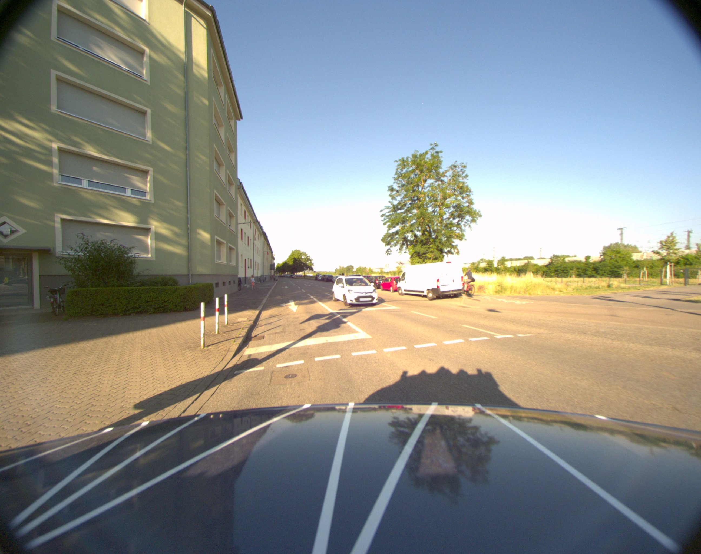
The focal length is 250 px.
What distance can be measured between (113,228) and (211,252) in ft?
14.3

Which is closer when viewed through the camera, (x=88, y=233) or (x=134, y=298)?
(x=134, y=298)

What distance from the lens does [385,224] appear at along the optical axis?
3110cm

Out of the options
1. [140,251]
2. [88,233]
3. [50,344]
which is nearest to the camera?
[50,344]

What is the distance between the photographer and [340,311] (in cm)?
1103

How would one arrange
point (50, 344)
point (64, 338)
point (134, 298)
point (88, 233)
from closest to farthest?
point (50, 344) < point (64, 338) < point (134, 298) < point (88, 233)

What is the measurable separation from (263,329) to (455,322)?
648cm

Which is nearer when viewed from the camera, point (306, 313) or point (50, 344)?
point (50, 344)

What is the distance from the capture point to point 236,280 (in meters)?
23.0

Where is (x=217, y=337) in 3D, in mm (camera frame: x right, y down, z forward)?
(-3736, 1601, 6854)

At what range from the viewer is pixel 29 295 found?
32.7 ft

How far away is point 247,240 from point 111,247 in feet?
69.3

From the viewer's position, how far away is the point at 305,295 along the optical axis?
65.5ft

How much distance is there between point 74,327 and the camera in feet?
25.5

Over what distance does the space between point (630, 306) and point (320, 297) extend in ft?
53.9

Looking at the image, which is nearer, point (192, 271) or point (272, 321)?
point (272, 321)

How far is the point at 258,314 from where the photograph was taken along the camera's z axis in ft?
36.5

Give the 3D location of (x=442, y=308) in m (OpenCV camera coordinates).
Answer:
(4.71, 1.49, 12.81)

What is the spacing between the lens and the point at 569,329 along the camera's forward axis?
24.8 feet

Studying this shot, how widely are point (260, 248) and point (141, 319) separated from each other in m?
42.8

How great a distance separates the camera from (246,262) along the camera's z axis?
102ft

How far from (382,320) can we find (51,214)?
13.8 meters

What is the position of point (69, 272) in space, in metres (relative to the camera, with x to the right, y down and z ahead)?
(-9.93, -0.25, 8.66)
